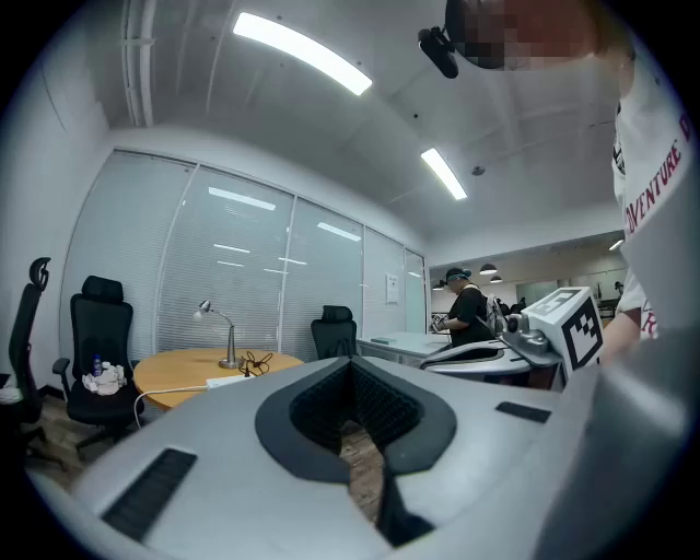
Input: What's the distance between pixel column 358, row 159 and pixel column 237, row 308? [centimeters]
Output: It's about 273.8cm.
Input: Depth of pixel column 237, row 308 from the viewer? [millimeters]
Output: 1257mm, roughly.
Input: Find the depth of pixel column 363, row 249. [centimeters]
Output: Close to 234.9cm.
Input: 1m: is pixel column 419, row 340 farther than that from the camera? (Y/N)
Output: Y
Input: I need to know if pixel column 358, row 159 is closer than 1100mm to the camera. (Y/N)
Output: N
